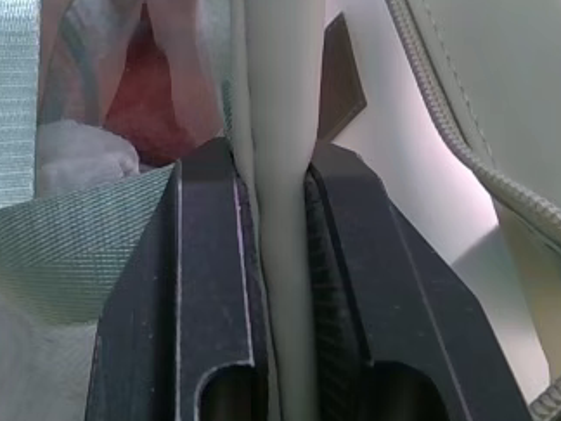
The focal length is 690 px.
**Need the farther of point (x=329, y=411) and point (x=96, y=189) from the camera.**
point (x=96, y=189)

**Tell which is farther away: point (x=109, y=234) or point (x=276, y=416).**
point (x=109, y=234)

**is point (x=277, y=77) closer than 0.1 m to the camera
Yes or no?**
yes

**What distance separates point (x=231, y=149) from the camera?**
approximately 0.08 m

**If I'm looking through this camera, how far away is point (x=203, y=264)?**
approximately 0.07 m

